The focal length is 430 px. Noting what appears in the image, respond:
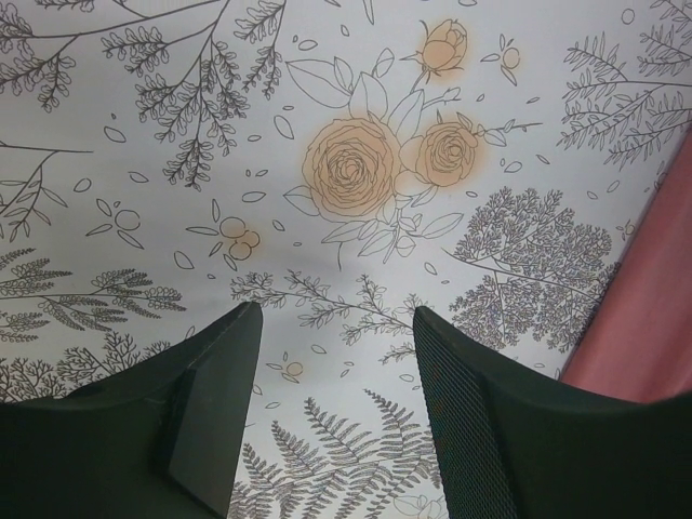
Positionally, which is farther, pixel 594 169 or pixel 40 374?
pixel 594 169

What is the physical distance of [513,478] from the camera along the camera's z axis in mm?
65

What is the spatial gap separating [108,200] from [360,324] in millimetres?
113

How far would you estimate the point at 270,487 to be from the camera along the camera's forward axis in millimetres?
216

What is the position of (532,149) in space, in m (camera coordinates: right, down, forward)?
(0.085, -0.049, 0.183)

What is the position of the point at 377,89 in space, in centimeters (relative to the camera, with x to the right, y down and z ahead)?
(1.5, -6.4, 15.6)

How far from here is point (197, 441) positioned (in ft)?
0.286

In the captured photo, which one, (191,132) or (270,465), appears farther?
(270,465)

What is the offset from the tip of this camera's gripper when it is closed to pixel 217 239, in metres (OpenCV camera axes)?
(-0.044, -0.027, 0.012)

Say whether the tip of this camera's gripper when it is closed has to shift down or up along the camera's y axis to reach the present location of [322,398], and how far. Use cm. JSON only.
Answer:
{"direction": "down", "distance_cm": 4.7}

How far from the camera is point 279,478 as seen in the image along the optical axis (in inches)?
8.47

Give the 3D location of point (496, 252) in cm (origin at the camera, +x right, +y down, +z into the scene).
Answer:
(7.5, -0.5, 19.8)

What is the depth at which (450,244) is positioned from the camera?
0.190 metres

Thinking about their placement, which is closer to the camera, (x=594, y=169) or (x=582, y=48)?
(x=582, y=48)

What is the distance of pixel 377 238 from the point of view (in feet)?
0.588

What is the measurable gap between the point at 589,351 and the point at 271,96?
21.8cm

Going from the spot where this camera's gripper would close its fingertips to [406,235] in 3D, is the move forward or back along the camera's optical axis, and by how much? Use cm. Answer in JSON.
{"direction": "forward", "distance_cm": 3.3}

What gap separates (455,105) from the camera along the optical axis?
16.6 cm

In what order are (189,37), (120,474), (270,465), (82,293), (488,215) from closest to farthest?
(120,474) → (189,37) → (82,293) → (488,215) → (270,465)

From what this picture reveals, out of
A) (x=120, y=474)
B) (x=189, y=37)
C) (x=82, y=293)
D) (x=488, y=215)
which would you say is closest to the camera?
(x=120, y=474)

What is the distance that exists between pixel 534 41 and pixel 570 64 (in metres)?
0.020

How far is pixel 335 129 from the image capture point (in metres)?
0.158

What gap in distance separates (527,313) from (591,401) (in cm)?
16.0

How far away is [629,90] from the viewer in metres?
0.185

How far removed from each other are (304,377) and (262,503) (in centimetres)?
7.9

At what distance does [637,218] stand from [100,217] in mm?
245

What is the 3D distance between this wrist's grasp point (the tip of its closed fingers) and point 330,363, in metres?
0.056
